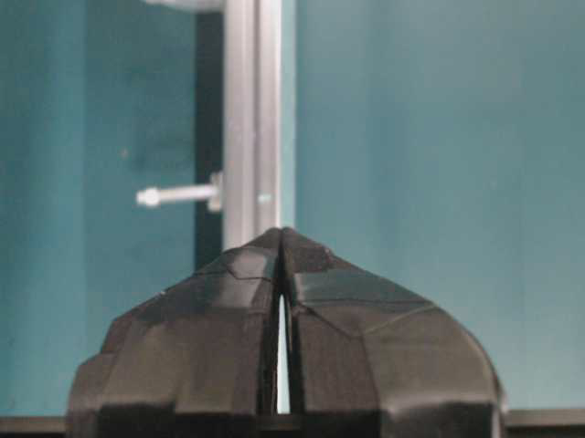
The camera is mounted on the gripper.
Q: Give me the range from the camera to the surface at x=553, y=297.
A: Maybe 36.7 centimetres.
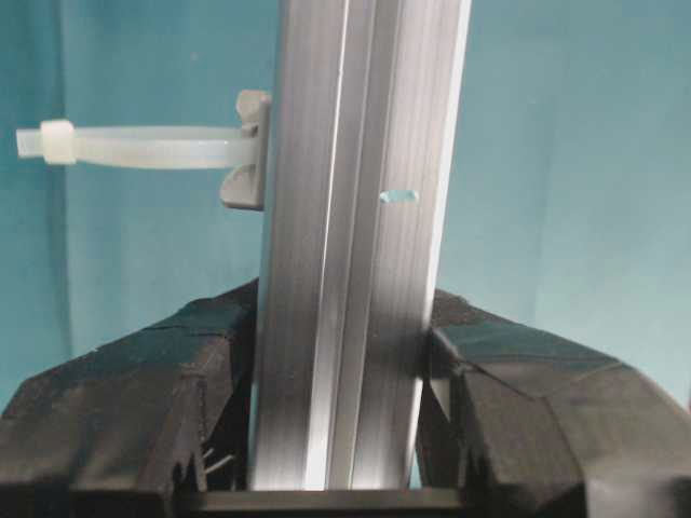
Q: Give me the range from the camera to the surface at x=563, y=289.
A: Maybe 43.7 centimetres.
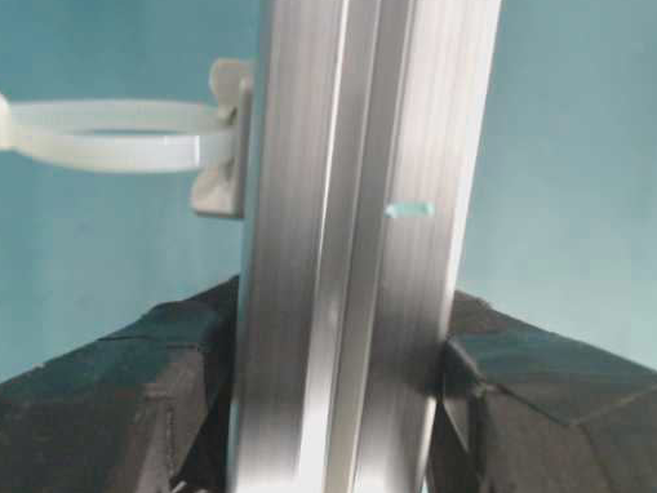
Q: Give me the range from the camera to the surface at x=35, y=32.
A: Maybe 36.5 centimetres.
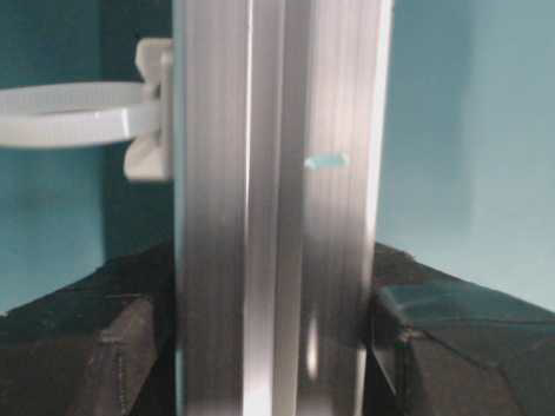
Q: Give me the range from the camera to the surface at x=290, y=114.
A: Maybe 11.1 centimetres.
